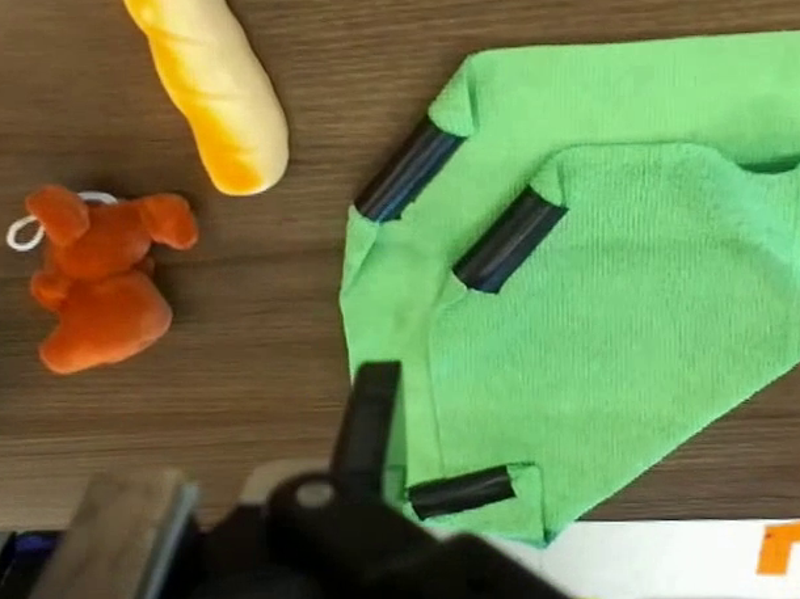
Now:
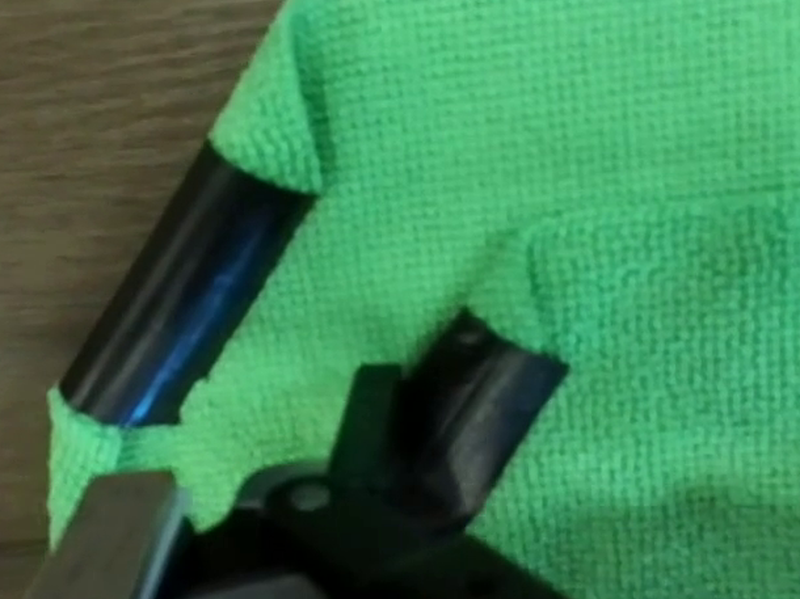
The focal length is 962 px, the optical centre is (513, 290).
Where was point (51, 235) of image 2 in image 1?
[357, 125]
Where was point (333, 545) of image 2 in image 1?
on the gripper
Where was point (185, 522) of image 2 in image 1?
on the gripper
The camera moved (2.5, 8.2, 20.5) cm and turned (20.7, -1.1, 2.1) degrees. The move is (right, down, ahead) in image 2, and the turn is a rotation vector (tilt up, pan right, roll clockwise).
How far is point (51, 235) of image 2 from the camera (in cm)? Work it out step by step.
In image 1: (357, 125)
Lens distortion: small
Corrected for the turn = (357, 125) rotated by (-20.7, 1.1, -2.1) degrees = (376, 482)
Shift in x = 376 - 51 = 325 px
Pixels from centre = 376 - 513 = -137 px
Depth = (focal length * move right - pixels from centre * move ahead) / shift = (962 * 2.5 - (-137) * 20.5) / 325 = (2405 - (-2808.5)) / 325 = 5213.5 / 325 = 16.0 cm
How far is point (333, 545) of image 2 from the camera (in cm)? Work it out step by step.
In image 1: it moves with the camera, so can't triangulate
Depth: about 10.3 cm
